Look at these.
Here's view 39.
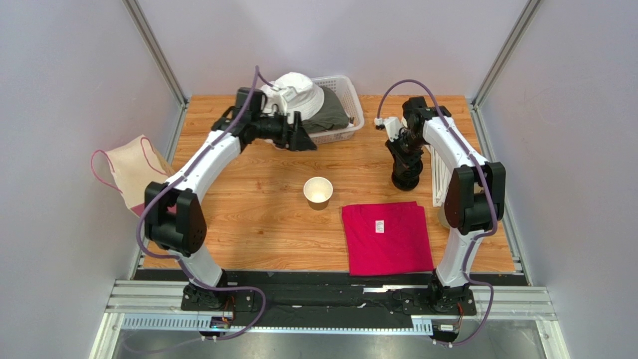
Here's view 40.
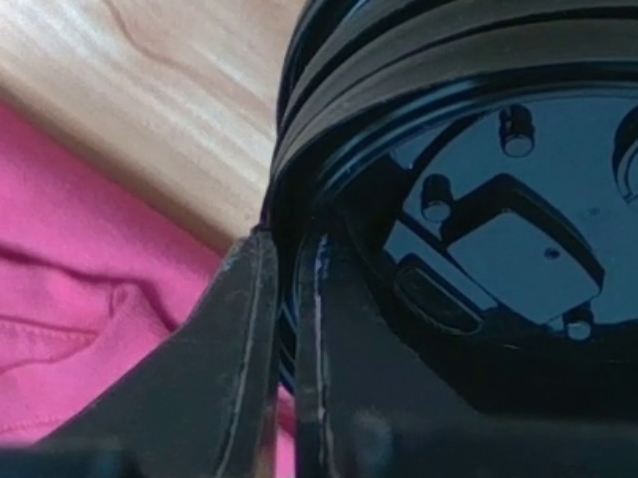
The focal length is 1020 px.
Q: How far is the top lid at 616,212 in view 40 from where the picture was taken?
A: 0.144 meters
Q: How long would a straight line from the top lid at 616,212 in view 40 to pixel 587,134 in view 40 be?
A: 0.014 meters
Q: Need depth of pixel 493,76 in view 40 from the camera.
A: 0.120 meters
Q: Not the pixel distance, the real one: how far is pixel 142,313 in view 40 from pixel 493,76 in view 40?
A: 0.149 meters
